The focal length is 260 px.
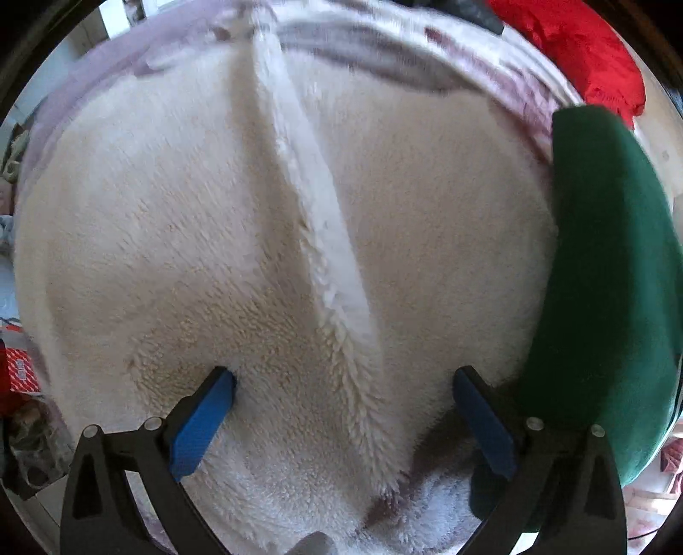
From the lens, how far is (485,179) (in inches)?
5.68

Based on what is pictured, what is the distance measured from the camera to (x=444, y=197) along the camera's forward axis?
5.44 inches

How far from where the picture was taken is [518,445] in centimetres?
5.2

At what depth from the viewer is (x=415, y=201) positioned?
13.6 centimetres

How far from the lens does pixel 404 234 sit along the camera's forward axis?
0.132 metres

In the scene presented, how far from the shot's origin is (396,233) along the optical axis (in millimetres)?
132

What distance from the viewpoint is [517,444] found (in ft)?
0.172

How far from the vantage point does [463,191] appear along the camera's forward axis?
0.461ft
